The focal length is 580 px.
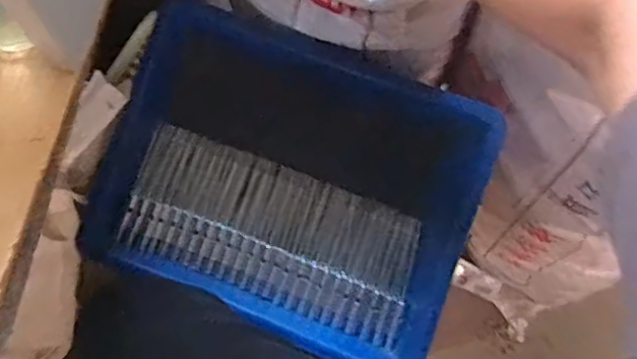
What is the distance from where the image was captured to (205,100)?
1.929ft

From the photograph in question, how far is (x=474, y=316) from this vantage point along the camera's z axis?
0.986 meters

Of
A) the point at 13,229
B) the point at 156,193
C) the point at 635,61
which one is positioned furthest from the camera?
the point at 156,193

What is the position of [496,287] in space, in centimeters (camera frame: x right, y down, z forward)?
(27.0, 16.5, 93.9)

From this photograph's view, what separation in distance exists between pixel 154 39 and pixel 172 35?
18 mm

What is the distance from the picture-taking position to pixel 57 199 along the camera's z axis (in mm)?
552

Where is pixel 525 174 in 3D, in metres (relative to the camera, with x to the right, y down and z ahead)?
(0.216, -0.007, 0.642)

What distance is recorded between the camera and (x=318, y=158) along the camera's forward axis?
0.614m

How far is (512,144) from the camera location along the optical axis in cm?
62.7

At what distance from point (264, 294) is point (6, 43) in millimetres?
344

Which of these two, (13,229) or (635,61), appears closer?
(635,61)

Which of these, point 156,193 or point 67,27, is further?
point 156,193

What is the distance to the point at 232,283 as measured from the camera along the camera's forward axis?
58.7 centimetres

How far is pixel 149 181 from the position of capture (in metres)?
0.576

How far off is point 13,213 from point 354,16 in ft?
0.972

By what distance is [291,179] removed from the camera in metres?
0.614

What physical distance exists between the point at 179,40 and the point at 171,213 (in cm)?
17.5

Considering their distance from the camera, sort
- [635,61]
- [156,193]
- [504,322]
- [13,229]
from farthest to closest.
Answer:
[504,322]
[156,193]
[13,229]
[635,61]

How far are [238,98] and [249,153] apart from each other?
0.061 metres

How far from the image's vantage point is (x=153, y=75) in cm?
56.5

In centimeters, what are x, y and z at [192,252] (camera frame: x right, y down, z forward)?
(-12.9, 7.4, 58.1)

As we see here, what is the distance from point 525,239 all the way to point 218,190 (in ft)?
1.287

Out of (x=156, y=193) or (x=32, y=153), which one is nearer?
(x=32, y=153)
